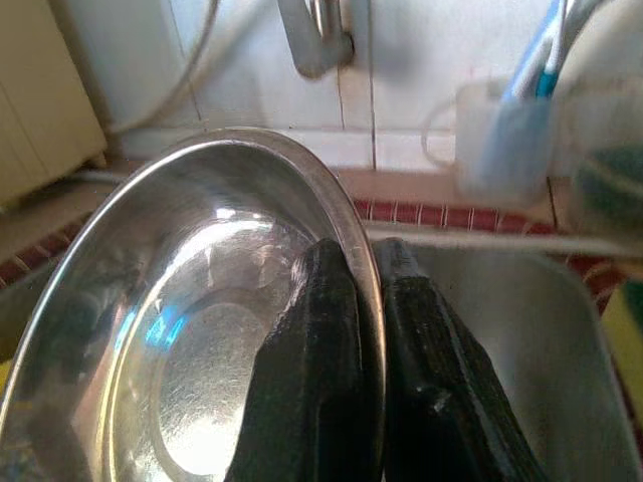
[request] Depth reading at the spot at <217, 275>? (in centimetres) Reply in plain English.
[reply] Around 16.1 cm.
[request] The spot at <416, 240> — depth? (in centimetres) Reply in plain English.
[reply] Depth: 29.0 cm.
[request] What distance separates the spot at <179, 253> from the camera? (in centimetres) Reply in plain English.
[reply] The depth is 17.3 cm.
